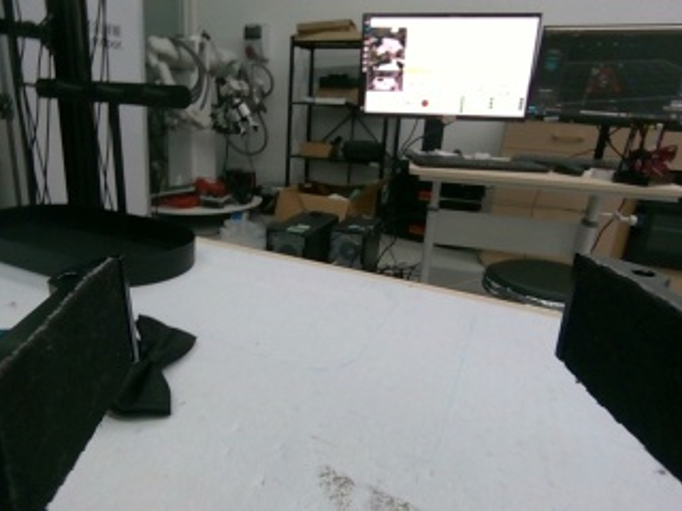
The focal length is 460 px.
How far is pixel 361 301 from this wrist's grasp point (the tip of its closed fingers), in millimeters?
346

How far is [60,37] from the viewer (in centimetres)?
130.8

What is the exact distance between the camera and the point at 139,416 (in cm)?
26.3

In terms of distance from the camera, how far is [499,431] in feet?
0.938

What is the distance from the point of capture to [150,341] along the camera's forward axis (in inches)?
12.55

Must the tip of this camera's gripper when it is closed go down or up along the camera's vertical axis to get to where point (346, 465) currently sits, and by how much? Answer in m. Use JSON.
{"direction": "down", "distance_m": 0.105}

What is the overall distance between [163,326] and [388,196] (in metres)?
2.797

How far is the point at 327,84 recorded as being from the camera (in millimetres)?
3424

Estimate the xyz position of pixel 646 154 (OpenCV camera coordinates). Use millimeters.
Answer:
(968, -323, 1567)

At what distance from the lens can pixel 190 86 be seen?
3.139 m

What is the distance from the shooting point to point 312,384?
0.313m

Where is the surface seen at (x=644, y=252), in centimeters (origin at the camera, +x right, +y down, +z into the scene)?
(151.6, -1.6, 247.2)

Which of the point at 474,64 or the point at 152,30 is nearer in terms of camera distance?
the point at 474,64

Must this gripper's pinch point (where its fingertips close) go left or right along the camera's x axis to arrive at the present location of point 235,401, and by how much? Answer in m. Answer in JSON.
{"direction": "left", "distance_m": 0.065}

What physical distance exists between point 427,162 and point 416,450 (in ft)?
4.822

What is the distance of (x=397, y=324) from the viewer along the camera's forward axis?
411 millimetres

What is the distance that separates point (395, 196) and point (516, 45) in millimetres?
1400

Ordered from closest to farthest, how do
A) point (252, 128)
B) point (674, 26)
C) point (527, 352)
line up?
point (527, 352), point (674, 26), point (252, 128)

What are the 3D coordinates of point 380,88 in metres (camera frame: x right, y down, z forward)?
(0.147, -0.645, 1.804)

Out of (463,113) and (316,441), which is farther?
(463,113)

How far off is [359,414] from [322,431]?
0.095ft

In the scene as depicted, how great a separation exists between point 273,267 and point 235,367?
215 mm

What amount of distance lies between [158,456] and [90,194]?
1441mm

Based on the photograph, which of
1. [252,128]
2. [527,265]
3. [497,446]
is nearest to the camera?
[497,446]

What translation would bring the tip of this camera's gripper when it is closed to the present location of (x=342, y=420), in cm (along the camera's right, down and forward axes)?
(0.2, 9.3, 16.8)

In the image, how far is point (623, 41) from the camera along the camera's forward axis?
1676 millimetres

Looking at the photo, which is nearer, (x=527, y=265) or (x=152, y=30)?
(x=527, y=265)
